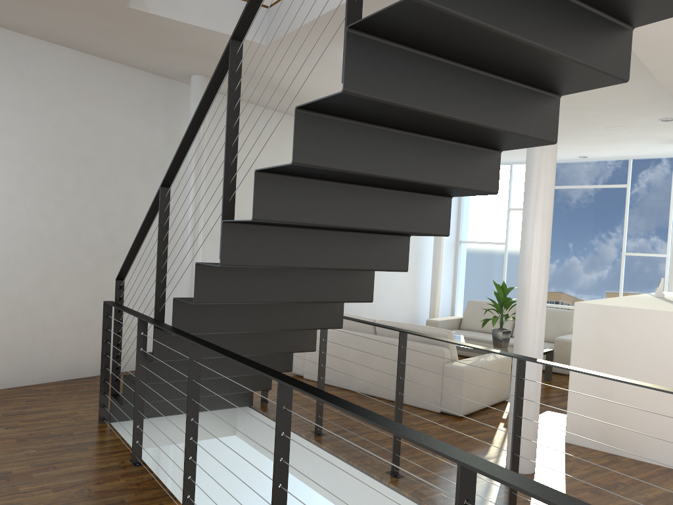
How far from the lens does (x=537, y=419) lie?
117 inches

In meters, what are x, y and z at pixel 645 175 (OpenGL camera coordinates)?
(3.84, 1.14, -7.25)

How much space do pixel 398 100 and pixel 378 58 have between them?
5.0 inches

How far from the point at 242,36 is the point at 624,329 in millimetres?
2585

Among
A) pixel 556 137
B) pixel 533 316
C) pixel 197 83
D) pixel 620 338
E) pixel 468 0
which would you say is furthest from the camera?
pixel 197 83

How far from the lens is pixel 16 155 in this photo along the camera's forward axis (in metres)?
3.94

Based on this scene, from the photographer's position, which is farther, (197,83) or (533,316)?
(197,83)

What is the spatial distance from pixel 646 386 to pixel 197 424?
158 cm

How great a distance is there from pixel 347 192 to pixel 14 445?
219 centimetres

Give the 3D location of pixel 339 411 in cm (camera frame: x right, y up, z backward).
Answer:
(2, -96, -389)

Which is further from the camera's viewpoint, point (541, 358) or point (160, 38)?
point (160, 38)

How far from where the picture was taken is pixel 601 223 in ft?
24.8

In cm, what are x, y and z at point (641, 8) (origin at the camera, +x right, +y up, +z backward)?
(88, 75, -168)

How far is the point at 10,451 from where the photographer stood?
2.86m

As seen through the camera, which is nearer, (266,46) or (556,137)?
(556,137)

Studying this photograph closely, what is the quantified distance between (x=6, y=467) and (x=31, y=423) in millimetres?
662

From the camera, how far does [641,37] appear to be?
9.36 feet

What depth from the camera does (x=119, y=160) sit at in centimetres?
452

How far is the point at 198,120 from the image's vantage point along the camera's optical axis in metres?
2.43

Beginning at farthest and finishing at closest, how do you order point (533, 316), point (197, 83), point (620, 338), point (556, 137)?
1. point (197, 83)
2. point (620, 338)
3. point (533, 316)
4. point (556, 137)

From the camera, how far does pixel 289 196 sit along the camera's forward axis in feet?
6.59

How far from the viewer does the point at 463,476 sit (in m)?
1.08

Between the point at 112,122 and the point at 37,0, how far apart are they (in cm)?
119
